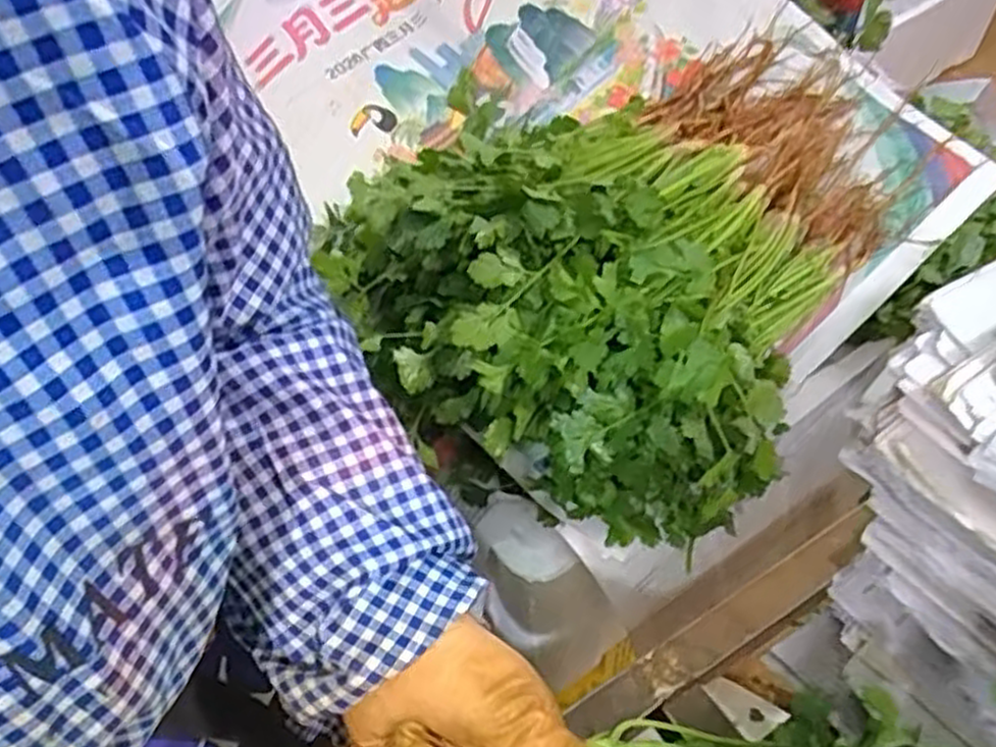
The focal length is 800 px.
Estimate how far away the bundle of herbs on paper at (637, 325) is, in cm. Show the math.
Edge pixels: (314, 238), (881, 235)
Physical size ≈ 34.9 cm
Size in the image = sqrt((881 - 314)^2 + (238 - 235)^2) = 567 px
Depth = focal length * physical size / size in the image = 800 * 34.9 / 567 = 49.2 cm
